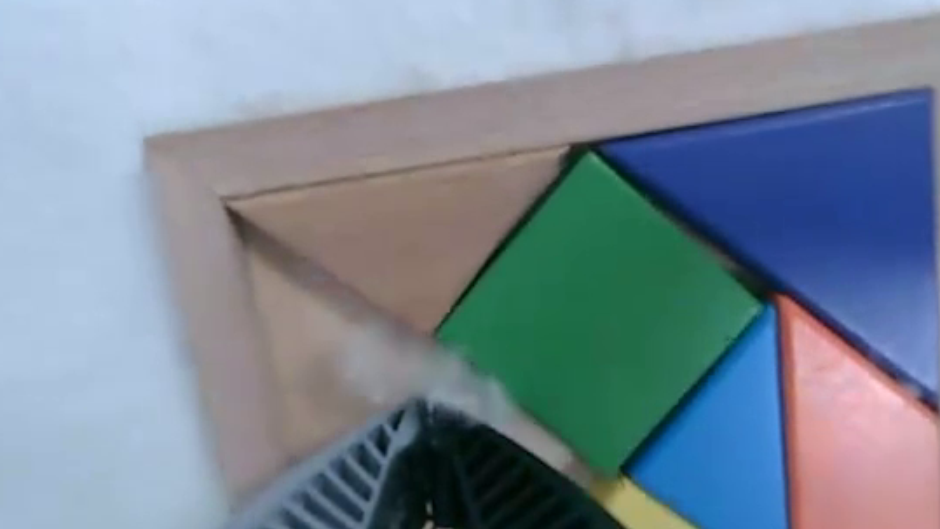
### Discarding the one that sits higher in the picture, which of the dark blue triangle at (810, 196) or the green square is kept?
The green square.

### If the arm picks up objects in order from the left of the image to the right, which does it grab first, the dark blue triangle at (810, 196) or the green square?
The green square.

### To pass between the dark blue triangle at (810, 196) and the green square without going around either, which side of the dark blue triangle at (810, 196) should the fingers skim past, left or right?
Left.

